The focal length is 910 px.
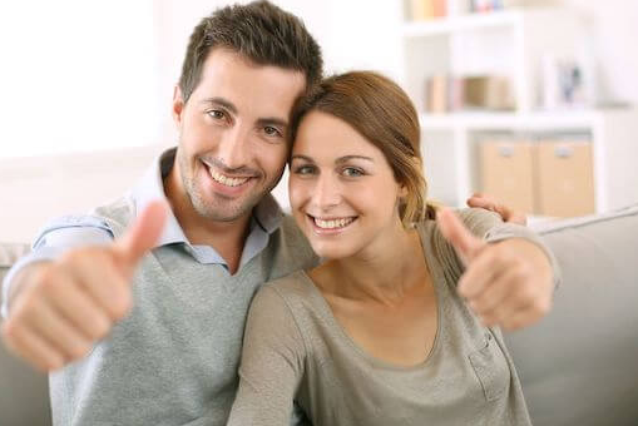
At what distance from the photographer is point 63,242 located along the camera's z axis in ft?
4.08

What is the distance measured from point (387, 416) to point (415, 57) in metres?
3.90

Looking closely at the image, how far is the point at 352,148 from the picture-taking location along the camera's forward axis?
1.44 m

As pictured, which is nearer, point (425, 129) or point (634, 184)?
point (634, 184)

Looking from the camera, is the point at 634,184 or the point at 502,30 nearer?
the point at 634,184

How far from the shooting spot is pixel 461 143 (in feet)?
15.6

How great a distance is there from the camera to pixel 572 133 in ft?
14.7

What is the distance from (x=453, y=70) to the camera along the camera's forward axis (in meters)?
5.22

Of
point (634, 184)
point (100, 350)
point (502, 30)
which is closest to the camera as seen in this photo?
point (100, 350)

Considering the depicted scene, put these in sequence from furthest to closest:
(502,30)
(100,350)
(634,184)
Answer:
1. (502,30)
2. (634,184)
3. (100,350)

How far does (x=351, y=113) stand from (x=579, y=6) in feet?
11.2

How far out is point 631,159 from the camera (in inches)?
163

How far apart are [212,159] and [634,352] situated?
85 centimetres

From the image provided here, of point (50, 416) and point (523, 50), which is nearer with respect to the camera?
point (50, 416)

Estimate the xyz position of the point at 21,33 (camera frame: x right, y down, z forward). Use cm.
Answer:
(-150, -91, 461)

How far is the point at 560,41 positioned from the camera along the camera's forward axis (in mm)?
4453

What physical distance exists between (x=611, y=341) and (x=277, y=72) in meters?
0.77

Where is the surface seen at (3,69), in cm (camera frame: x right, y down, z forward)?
(-158, -72, 454)

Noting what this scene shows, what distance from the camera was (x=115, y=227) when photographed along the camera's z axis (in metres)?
1.39

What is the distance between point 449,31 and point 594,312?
3444 mm

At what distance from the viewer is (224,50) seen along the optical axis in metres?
1.54

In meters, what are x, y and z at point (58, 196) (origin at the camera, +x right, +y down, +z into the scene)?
(-1.32, -0.09, 4.60)

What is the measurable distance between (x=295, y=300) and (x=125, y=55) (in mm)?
3843
